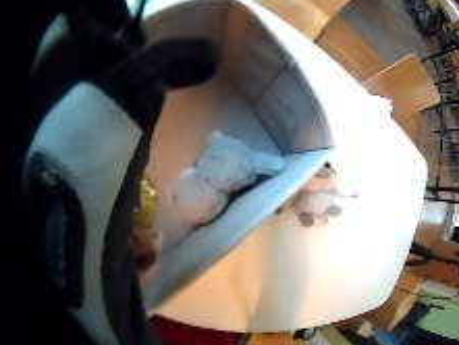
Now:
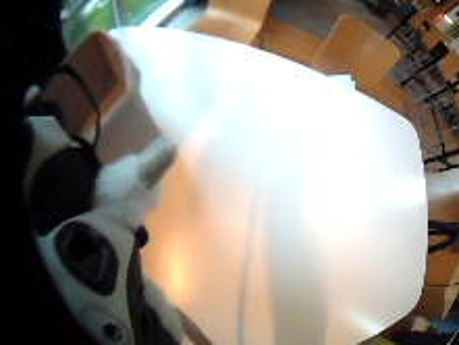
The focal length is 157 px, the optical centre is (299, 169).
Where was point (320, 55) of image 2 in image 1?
[374, 76]
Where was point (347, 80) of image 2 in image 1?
[387, 103]
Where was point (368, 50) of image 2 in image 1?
[414, 89]
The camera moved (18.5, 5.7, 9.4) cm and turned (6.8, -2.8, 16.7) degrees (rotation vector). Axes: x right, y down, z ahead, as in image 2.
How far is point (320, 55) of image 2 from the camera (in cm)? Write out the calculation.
Same point in image 1: (374, 76)
Lens distortion: too large to triangulate
Depth by eye ≈ 65.8 cm
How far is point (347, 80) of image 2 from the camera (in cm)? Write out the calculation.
Same point in image 1: (387, 103)
Lens distortion: too large to triangulate
Depth by eye ≈ 78.0 cm
